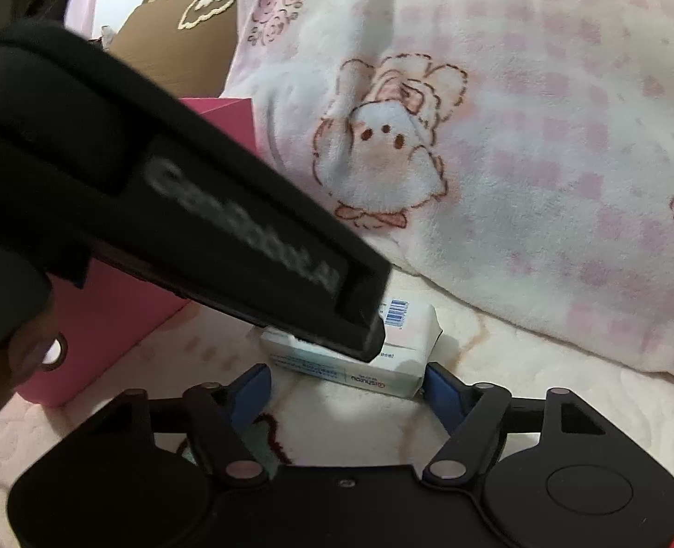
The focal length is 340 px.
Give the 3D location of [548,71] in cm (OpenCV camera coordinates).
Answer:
(13.8, -13.7, 16.8)

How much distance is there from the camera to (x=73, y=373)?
0.501ft

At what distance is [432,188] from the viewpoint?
21.1 cm

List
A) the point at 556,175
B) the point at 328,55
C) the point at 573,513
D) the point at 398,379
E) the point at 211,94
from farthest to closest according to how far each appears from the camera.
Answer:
the point at 211,94 → the point at 328,55 → the point at 556,175 → the point at 398,379 → the point at 573,513

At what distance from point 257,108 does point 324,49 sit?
7.4 centimetres

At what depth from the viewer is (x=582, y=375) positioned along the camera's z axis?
0.15 meters

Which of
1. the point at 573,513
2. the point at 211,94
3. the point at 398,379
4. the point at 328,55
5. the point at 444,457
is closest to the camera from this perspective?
the point at 573,513

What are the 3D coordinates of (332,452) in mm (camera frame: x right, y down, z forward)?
(-2, 78, 138)

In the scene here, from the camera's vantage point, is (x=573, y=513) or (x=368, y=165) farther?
(x=368, y=165)

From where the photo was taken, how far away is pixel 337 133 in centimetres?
23.2

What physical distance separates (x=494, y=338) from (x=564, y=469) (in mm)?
144

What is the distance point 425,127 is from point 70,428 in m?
0.28

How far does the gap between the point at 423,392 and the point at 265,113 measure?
0.771ft

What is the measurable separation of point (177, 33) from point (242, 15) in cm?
19.8

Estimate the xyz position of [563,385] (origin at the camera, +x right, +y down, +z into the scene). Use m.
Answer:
(0.124, 0.059, 0.152)

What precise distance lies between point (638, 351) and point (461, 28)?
256 millimetres

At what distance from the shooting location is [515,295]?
19.5 centimetres

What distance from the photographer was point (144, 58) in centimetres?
46.1

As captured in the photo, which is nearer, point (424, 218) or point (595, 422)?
point (595, 422)

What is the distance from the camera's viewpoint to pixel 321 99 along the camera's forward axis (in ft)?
0.79

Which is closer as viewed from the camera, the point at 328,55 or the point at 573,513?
the point at 573,513

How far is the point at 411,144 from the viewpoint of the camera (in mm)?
212

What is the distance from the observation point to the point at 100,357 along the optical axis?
0.555 ft
